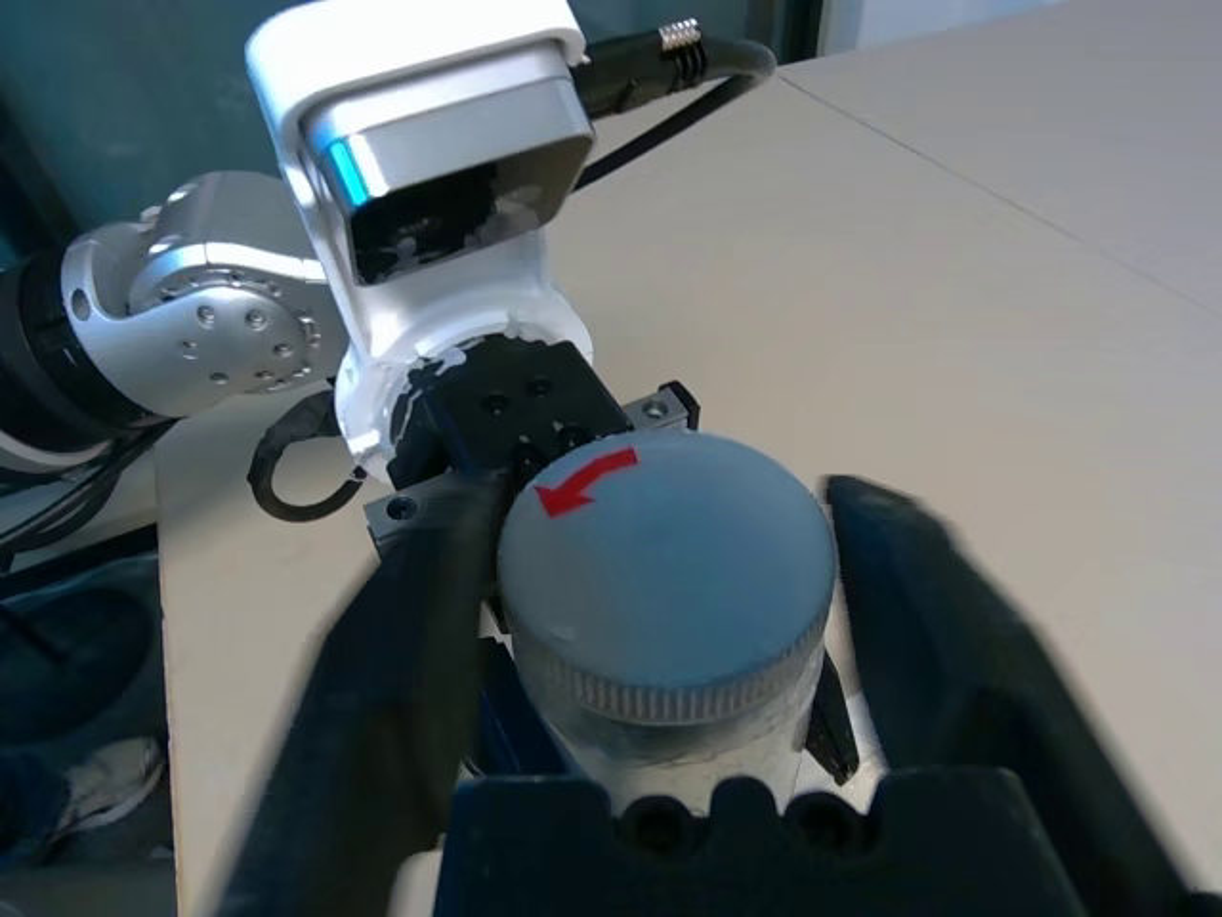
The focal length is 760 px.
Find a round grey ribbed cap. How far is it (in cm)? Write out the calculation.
Location: (669, 562)
Endpoints: (499, 577), (833, 577)
Apparent span = 833 - 499 = 334 px
Actual span ≈ 5.0 cm
Depth = focal length * actual span / apparent span = 760 * 5.0 / 334 = 11.4 cm
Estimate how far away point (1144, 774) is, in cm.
26.2
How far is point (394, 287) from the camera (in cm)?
16.3
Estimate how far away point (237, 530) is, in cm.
36.7
